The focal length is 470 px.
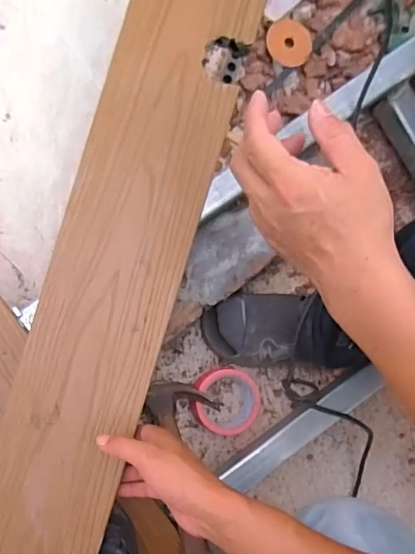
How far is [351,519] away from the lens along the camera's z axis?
0.399m

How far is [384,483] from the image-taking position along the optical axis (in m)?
0.761

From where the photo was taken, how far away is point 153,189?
0.534m

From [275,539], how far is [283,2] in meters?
0.766

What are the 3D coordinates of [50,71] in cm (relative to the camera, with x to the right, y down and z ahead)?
(-23.3, -28.6, 75.1)

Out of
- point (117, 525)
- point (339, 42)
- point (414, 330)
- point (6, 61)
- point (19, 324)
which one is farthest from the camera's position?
point (339, 42)

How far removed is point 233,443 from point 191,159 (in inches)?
16.52

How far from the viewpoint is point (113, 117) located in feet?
1.775

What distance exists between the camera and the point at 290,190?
0.363 meters

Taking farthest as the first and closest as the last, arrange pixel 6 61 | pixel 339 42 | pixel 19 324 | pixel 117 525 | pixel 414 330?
1. pixel 339 42
2. pixel 6 61
3. pixel 19 324
4. pixel 117 525
5. pixel 414 330

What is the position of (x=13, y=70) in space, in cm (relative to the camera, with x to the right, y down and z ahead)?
(-28.5, -28.7, 74.2)

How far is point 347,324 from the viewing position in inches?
15.30

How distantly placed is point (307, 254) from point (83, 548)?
367 millimetres

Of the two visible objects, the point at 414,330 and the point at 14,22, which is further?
the point at 14,22

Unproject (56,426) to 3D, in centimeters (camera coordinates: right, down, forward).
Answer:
(-16.0, 15.8, 46.2)

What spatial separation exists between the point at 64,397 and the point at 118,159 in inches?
10.21

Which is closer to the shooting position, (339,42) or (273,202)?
(273,202)

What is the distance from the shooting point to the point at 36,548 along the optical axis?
1.408 ft

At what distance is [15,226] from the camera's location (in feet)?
2.265

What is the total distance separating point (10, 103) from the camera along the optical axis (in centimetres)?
73.1

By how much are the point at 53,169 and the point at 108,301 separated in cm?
30.8

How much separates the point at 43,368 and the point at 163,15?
0.386 meters

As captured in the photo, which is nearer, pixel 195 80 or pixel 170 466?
pixel 170 466
